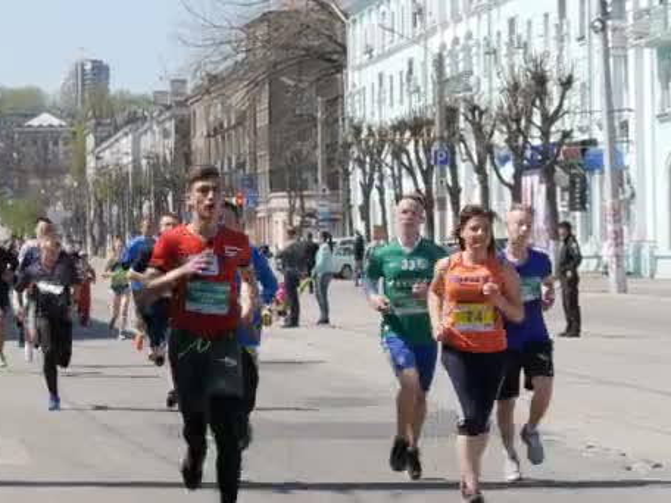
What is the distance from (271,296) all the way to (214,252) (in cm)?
165

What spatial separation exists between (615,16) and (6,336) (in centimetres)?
3495

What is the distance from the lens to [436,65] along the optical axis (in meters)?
57.0

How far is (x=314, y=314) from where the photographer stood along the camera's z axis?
38.5 metres

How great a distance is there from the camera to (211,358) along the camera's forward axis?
9.59 meters

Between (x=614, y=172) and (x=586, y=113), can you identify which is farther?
(x=586, y=113)

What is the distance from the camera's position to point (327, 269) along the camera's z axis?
3400 centimetres

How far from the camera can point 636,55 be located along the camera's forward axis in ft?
200

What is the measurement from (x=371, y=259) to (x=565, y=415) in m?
4.57

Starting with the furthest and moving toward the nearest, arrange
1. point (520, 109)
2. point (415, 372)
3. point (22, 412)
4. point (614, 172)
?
point (520, 109) > point (614, 172) > point (22, 412) > point (415, 372)

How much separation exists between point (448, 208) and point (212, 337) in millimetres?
69972

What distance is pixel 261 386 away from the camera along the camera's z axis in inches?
798

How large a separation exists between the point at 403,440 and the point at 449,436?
3.04 m

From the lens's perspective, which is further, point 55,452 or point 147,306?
point 55,452

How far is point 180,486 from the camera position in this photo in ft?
39.1

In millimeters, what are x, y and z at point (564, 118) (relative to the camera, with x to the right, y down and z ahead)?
(7744, -4508, 64738)

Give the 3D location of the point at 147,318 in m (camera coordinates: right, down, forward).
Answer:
(-1.76, 0.63, 17.90)

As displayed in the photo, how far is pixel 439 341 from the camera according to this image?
11.0 metres

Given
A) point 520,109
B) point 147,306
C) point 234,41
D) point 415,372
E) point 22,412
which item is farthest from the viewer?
point 234,41

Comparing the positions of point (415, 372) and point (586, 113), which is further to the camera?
point (586, 113)

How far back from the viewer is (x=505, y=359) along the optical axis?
35.9 feet

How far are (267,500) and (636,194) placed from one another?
50.8 metres

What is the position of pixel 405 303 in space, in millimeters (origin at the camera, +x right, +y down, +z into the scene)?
(441, 330, 12043)
